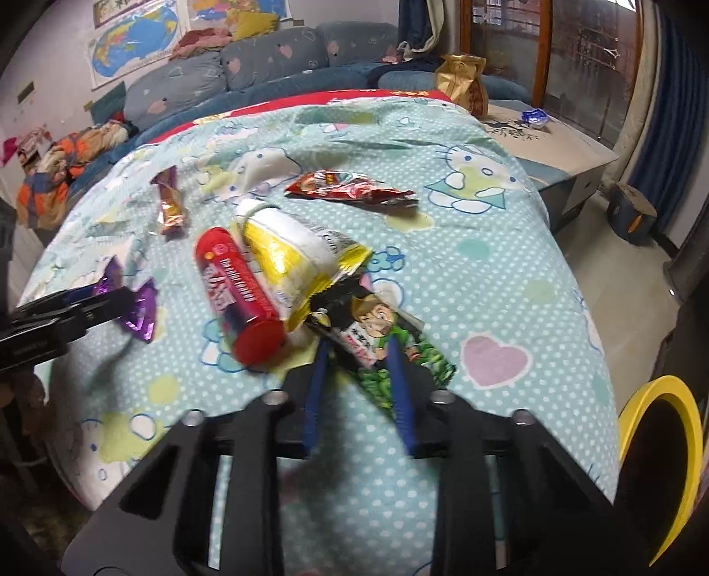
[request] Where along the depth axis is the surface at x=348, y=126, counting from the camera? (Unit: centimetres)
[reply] 27.8 centimetres
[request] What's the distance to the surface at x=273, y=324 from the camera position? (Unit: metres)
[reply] 0.120 metres
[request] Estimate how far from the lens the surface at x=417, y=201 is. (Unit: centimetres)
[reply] 20.7 centimetres
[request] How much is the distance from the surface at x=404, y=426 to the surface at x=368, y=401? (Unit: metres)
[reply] 0.043 metres
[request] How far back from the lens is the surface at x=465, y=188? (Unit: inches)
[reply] 8.1 inches
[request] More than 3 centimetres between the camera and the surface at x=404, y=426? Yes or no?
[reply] yes
